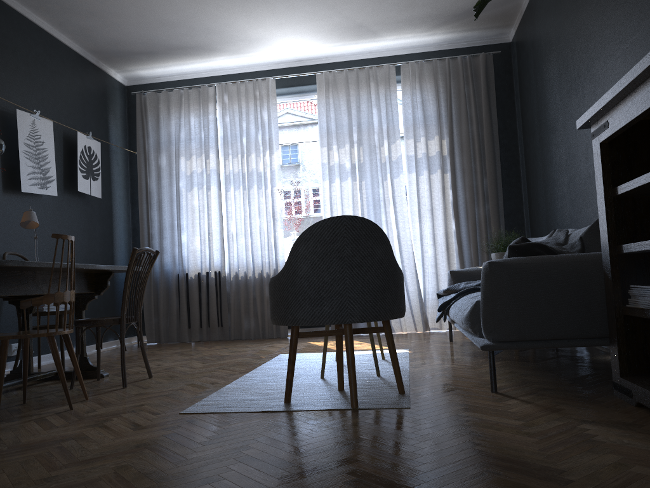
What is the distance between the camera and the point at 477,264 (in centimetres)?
561

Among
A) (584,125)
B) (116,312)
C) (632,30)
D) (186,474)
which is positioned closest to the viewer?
(186,474)

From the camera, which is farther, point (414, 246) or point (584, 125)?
point (414, 246)

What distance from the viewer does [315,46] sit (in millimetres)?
5833

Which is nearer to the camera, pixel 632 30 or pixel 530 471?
pixel 530 471

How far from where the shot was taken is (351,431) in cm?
200

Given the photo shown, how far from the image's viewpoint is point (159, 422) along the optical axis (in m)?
2.32

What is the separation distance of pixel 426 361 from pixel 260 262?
281 centimetres

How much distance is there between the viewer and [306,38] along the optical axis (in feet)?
18.5

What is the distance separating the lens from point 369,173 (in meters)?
5.86

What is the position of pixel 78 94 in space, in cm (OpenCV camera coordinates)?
(-242, -155, 551)

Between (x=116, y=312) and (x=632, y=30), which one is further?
(x=116, y=312)

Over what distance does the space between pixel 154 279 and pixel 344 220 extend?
432 centimetres

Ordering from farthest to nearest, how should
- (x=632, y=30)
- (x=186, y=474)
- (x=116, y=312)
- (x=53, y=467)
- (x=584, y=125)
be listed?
(x=116, y=312), (x=632, y=30), (x=584, y=125), (x=53, y=467), (x=186, y=474)

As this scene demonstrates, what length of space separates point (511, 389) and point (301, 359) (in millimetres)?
1799

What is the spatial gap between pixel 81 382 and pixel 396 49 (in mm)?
4681

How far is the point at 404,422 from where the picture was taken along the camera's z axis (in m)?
2.08

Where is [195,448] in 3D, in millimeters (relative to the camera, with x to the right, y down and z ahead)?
(-436, 658, 1891)

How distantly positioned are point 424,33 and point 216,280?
11.0 feet

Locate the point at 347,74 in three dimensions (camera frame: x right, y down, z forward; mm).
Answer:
(236, -1875, 5904)

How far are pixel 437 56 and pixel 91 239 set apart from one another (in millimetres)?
4040

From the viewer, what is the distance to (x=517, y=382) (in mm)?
2720

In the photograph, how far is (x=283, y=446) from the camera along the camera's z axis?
1.86 meters
